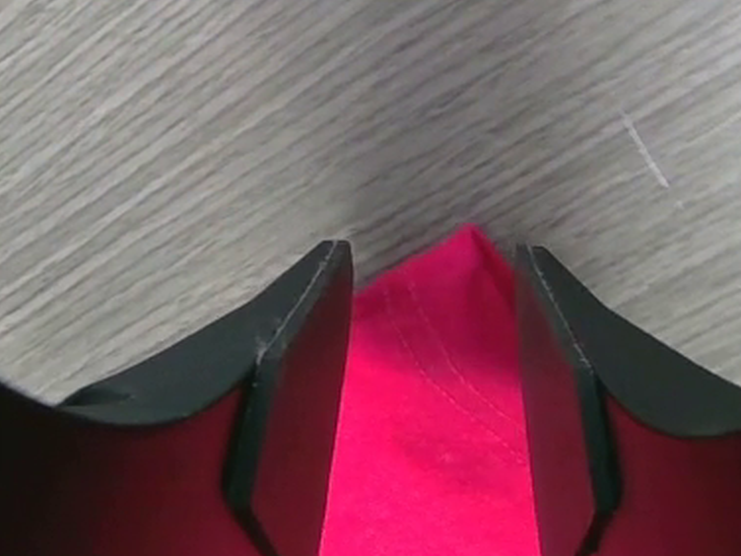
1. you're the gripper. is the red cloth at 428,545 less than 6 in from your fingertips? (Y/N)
Y
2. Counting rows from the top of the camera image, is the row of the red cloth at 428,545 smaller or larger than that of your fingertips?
larger
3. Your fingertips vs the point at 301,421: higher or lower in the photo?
higher
